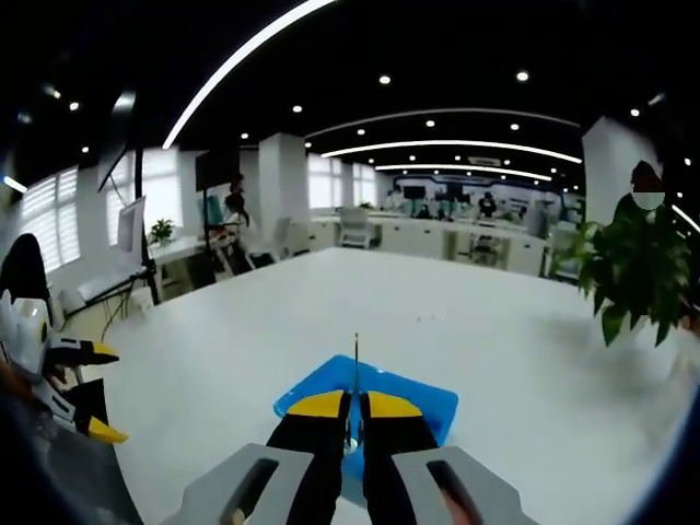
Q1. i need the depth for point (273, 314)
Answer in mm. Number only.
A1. 518

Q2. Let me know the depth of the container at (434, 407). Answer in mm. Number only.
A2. 225

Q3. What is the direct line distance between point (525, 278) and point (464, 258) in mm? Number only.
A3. 3431

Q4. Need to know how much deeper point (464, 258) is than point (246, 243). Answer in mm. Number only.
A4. 1556

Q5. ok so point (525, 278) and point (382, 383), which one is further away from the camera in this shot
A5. point (525, 278)

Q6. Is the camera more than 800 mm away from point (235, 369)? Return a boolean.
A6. False

